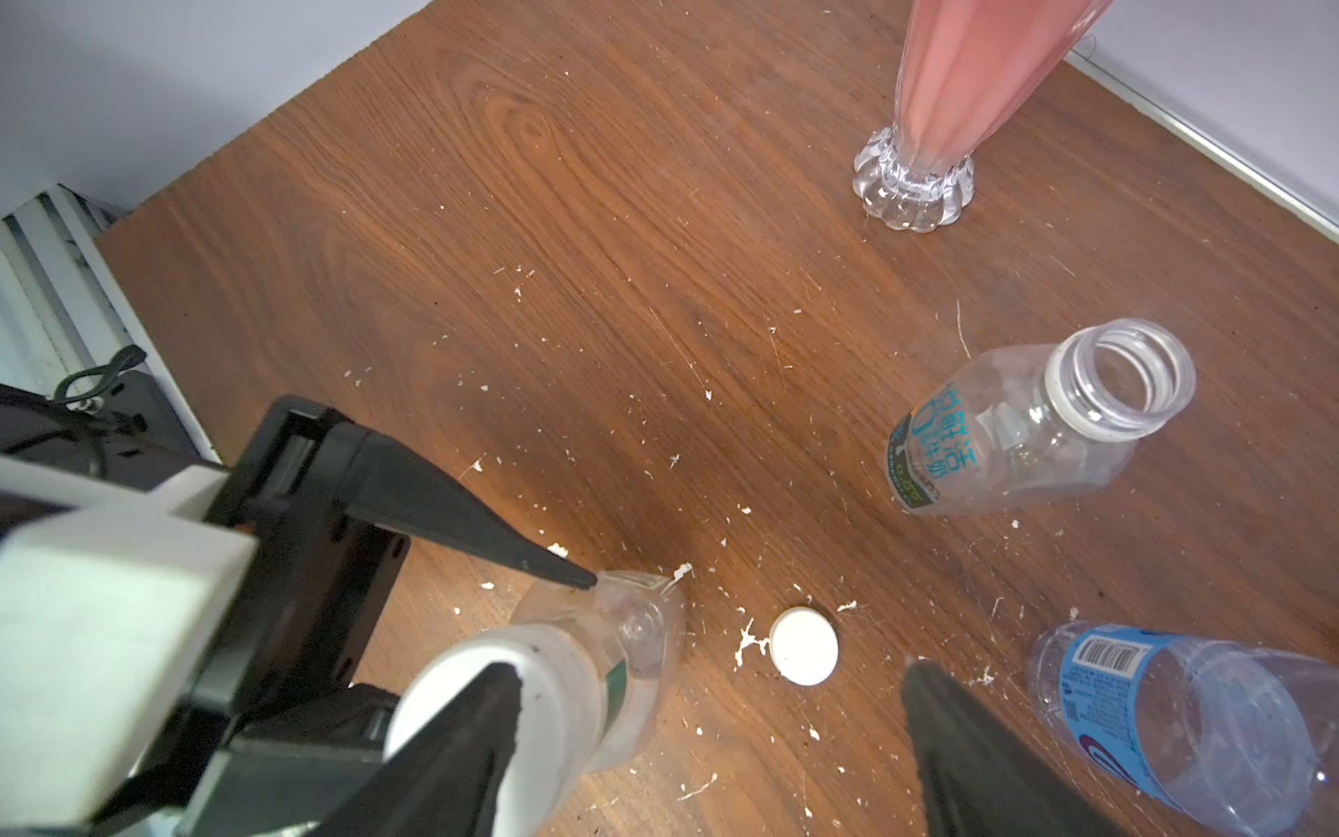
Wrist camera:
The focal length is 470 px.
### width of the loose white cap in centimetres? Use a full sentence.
A grasp on the loose white cap requires a jaw opening of about 4.2 centimeters.

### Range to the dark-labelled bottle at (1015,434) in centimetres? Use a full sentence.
The distance from the camera to the dark-labelled bottle at (1015,434) is 19.4 centimeters.

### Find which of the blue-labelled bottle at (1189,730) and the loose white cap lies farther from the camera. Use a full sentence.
In terms of distance to the camera, between the blue-labelled bottle at (1189,730) and the loose white cap the larger belongs to the loose white cap.

